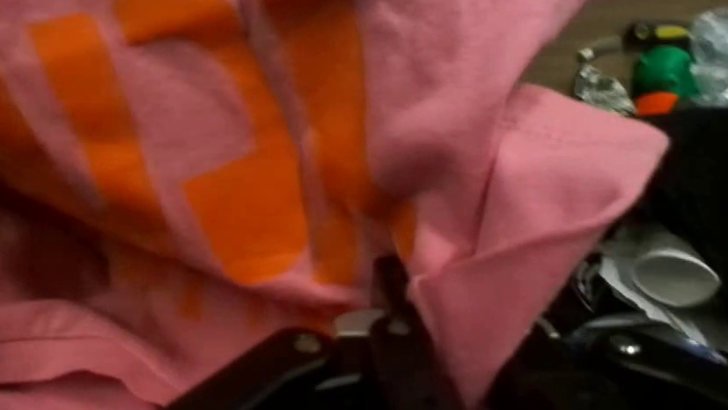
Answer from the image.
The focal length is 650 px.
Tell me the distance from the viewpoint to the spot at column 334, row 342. I'd estimate 0.122 metres.
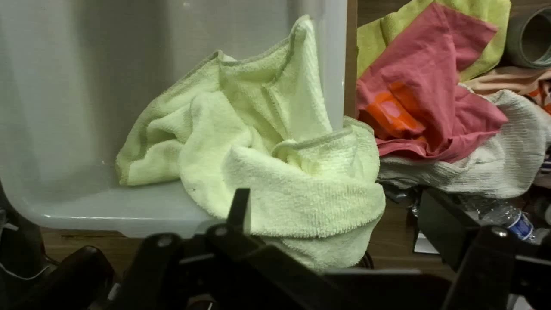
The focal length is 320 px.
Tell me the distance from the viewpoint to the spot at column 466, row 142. I'd estimate 0.478 metres.
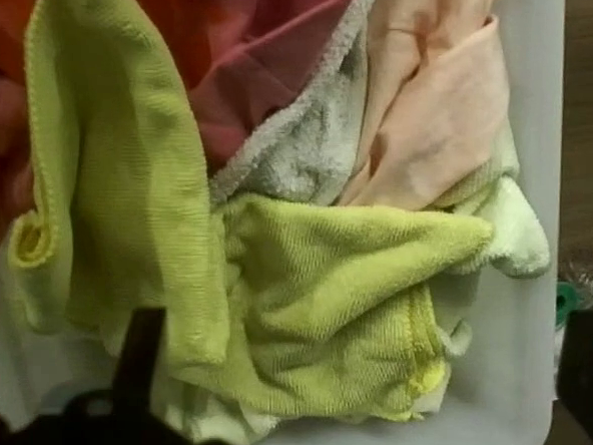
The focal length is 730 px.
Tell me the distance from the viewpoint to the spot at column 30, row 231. I'd estimate 0.261 metres.
